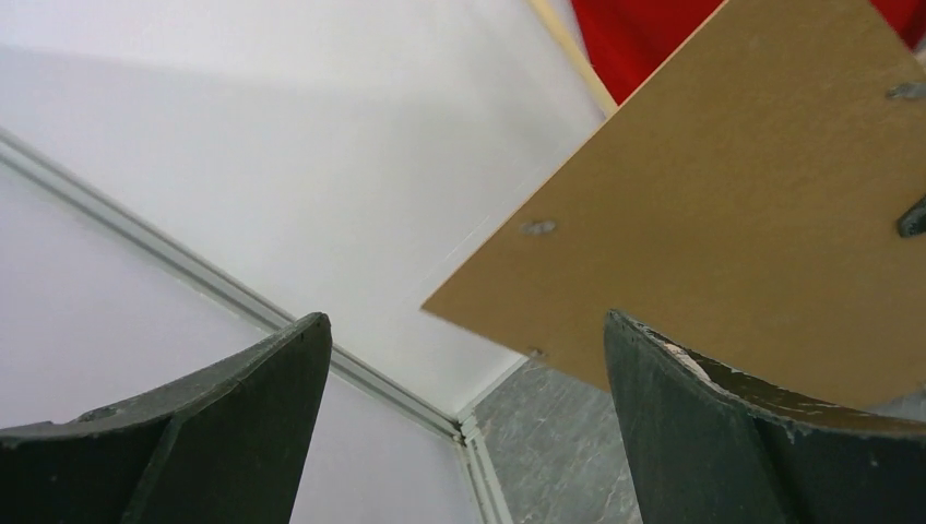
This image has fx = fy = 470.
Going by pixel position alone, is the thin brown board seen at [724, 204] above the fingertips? Yes
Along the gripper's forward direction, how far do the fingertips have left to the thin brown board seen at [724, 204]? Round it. 0.12 m
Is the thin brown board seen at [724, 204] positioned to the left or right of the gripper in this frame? Right
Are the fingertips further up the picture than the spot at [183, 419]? Yes
